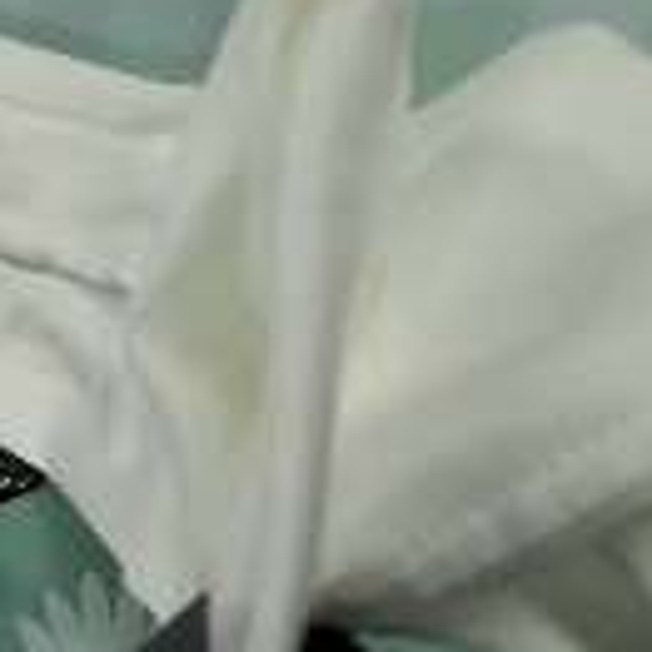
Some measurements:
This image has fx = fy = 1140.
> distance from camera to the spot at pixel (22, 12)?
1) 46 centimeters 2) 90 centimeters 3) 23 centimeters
1)
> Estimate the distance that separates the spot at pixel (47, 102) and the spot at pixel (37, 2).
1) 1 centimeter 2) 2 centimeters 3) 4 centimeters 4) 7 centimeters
3)
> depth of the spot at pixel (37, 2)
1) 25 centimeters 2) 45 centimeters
2)
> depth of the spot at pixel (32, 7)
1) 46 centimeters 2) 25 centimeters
1)
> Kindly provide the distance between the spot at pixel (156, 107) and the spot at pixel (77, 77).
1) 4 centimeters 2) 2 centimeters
1)
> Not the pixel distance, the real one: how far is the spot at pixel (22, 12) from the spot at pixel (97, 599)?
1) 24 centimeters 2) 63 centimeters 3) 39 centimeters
1)
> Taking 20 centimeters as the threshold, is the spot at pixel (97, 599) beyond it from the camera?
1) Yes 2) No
1)
